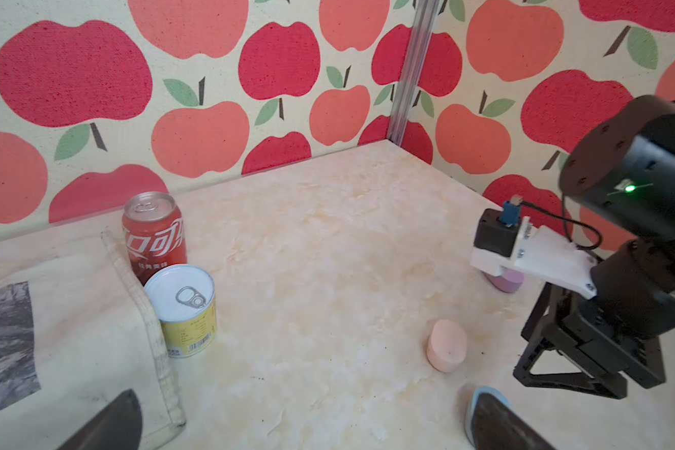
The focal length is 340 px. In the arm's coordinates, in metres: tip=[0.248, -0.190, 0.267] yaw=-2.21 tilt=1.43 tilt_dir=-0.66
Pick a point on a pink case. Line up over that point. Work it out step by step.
Pink case: at (446, 351)
Going straight down, the gripper lands: below the image
Gap right in the image ≈ 0.190 m
Gap up in the image ≈ 0.189 m
Image right, in the arm's axes = (cos(yaw), sin(yaw)) = (cos(-2.21), sin(-2.21)) = (-0.597, -0.803)
Image up, in the arm's axes = (-sin(yaw), cos(yaw)) = (0.803, -0.597)
Move = gap right * image right + gap up * image up = 0.190 * (-0.597, -0.803) + 0.189 * (0.803, -0.597) = (0.038, -0.265) m
Goal = tip + move = (0.248, -0.190) + (0.038, -0.265) = (0.286, -0.455) m
Length of the move = sqrt(0.038^2 + (-0.265)^2) = 0.268 m
Lined up before moving (within 0.02 m)? 0.268 >= 0.02, so no
